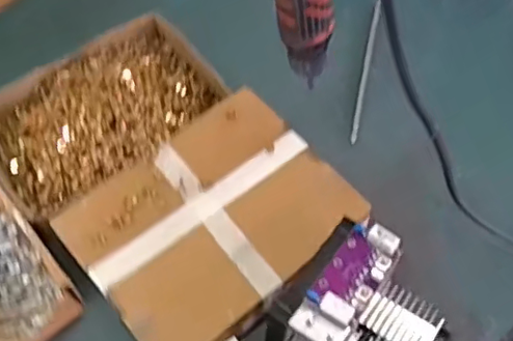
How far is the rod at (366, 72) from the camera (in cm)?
65.4
